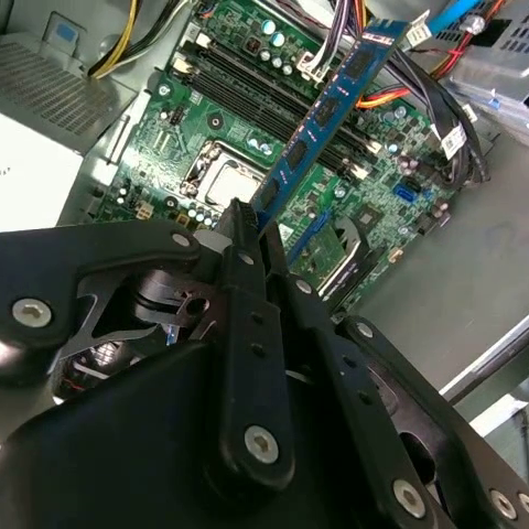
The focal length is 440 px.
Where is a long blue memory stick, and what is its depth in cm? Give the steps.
Location: (380, 38)
Endpoints: (256, 214), (392, 21)
Apparent size = √((392 - 256)² + (214 - 21)²) = 236 px
True size ≈ 7.9 cm
Depth = focal length · true size / apparent size = 440 · 7.9 / 236 = 14.7 cm
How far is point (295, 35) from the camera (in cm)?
29.1
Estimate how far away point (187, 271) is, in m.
0.116
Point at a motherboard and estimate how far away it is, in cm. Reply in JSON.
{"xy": [236, 88], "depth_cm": 30.5}
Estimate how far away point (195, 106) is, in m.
0.317
